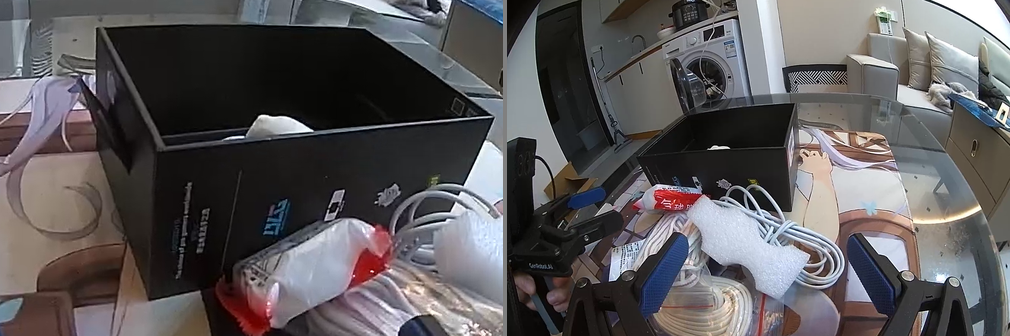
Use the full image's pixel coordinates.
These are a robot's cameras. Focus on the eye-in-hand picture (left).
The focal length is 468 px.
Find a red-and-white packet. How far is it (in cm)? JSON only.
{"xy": [304, 271], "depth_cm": 14.4}
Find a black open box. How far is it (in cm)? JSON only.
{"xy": [312, 165], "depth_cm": 17.0}
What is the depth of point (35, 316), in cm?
17.5
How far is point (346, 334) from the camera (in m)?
0.152
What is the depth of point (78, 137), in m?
0.279
